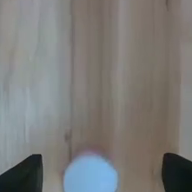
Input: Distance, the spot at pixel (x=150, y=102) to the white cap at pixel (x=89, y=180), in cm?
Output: approx. 8.7 cm
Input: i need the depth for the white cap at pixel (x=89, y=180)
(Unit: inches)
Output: approx. 5.3 in
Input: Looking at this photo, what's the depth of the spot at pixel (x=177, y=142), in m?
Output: approx. 0.201 m
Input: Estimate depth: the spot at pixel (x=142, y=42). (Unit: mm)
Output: approx. 204 mm
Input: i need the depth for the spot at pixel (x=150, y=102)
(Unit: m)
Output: approx. 0.202 m
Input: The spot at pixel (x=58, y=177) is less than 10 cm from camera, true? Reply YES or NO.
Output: NO
